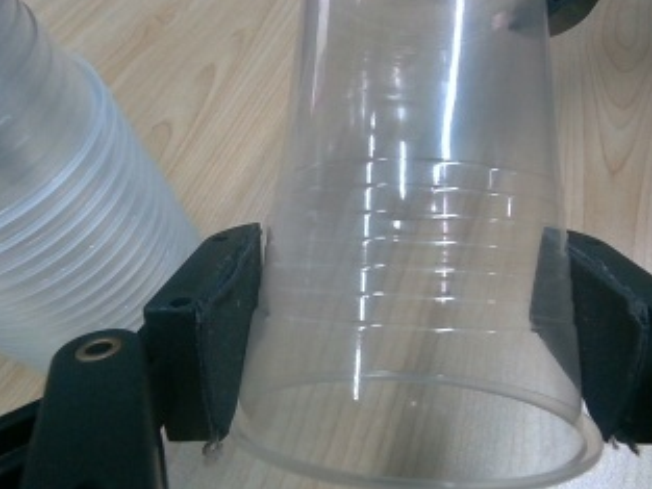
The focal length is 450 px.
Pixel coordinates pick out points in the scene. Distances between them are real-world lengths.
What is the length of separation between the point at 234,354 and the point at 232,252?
1.9cm

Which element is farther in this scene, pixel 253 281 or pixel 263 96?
pixel 263 96

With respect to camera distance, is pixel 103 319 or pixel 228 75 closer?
pixel 103 319

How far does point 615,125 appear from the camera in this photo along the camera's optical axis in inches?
8.22

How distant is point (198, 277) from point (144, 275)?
0.209 feet

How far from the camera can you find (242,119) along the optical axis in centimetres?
24.3

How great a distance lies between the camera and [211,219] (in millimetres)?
208

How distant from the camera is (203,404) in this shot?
74 mm

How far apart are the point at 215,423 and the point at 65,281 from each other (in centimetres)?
6.5

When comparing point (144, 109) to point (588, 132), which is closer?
point (588, 132)

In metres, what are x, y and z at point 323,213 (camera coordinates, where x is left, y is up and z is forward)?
(0.000, 0.005, 0.078)

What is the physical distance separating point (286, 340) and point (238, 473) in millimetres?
91

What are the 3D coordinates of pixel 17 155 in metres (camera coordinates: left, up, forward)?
(0.063, 0.018, 0.097)

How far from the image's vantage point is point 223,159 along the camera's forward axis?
0.749 feet

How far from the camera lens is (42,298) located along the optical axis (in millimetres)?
117

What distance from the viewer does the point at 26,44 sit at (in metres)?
0.098

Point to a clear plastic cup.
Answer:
(417, 252)

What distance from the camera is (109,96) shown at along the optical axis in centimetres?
12.1
